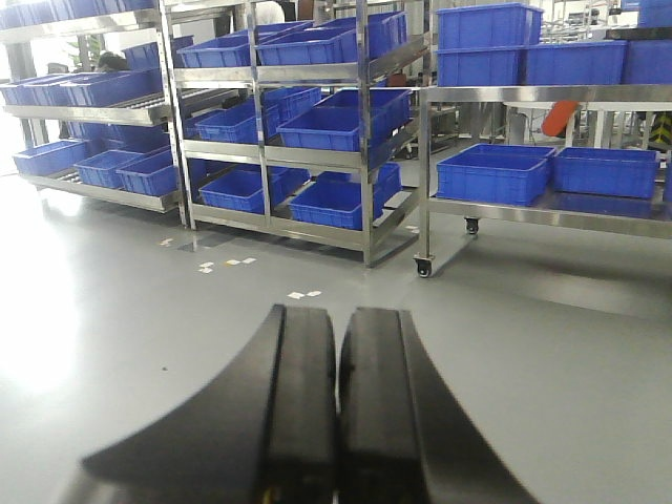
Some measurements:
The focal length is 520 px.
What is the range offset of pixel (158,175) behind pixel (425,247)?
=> 0.73 metres
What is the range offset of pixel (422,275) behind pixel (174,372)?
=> 0.61 metres
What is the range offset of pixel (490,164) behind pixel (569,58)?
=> 0.67 metres
